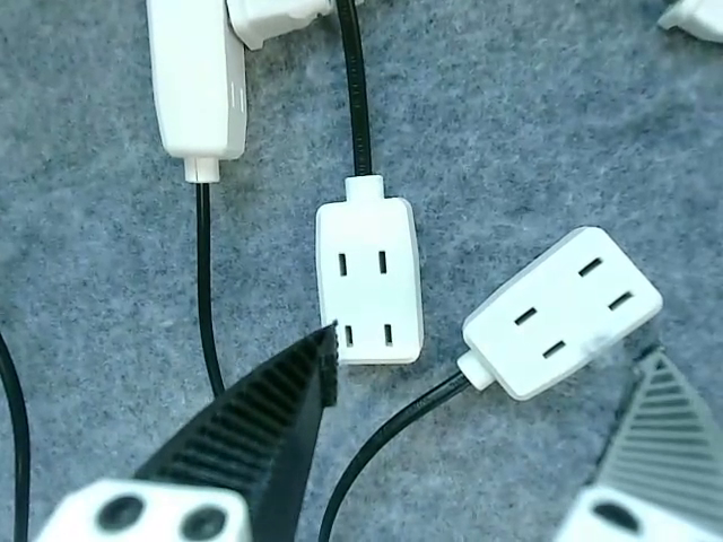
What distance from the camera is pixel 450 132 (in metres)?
0.17

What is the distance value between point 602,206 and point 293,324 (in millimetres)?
112

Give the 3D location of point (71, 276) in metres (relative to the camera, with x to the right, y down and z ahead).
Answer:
(-0.111, 0.000, 0.200)

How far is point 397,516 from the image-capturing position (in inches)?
7.19

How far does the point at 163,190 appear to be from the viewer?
191 mm

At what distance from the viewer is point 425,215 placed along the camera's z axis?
0.18 meters

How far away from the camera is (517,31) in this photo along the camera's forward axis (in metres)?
0.17

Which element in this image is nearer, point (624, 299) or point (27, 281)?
point (624, 299)

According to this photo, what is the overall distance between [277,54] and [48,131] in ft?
0.31

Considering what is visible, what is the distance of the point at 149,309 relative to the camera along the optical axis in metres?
0.20

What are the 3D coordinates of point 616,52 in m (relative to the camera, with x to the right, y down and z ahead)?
(0.082, -0.071, 0.163)

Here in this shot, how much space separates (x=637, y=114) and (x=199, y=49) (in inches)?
5.47

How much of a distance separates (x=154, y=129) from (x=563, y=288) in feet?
0.50

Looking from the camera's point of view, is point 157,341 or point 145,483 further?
point 157,341

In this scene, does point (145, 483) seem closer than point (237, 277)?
Yes

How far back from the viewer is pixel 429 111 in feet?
0.57

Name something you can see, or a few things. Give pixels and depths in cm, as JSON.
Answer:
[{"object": "outlet sockets", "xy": [369, 296], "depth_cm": 16.3}]

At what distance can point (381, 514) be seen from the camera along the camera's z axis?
18.4 centimetres
